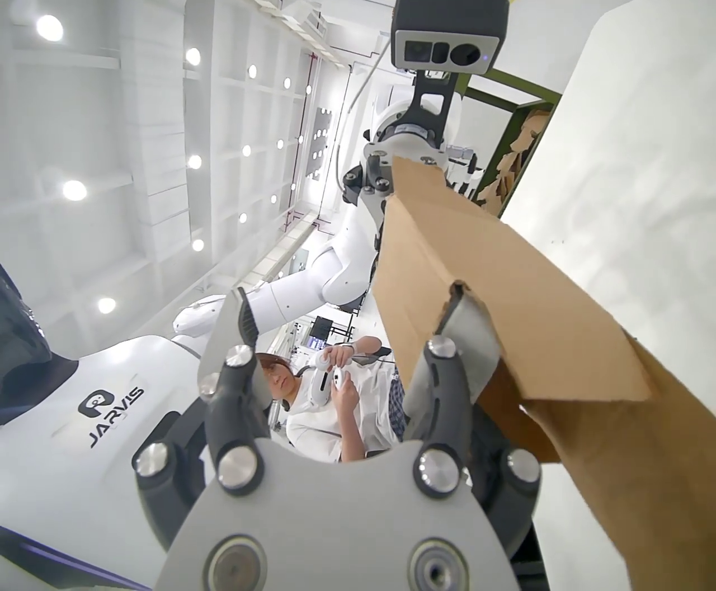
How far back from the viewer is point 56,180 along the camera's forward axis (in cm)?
303.8

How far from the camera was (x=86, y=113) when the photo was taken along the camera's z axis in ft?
10.216

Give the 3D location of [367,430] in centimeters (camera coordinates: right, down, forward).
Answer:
(6.8, 47.9, 87.5)

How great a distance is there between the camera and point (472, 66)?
16.0 centimetres

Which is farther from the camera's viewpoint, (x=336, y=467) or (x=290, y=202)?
(x=290, y=202)

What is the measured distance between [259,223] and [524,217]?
6.899 m

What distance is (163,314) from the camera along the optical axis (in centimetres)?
464.8

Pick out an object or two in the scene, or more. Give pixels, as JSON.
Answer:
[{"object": "carton", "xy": [504, 303]}]

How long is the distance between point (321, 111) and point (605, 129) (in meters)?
7.984

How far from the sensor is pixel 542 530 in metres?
0.268

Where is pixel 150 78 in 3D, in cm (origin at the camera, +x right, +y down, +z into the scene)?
(-283.1, -303.8, 358.1)

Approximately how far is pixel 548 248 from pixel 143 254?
5434mm

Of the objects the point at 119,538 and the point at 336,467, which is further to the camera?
the point at 119,538

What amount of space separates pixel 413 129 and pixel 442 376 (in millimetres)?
227

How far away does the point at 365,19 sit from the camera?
4.159 metres

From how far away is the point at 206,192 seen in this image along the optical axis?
16.164 ft

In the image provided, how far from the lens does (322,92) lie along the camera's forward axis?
676.3cm

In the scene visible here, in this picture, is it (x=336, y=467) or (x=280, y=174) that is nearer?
(x=336, y=467)
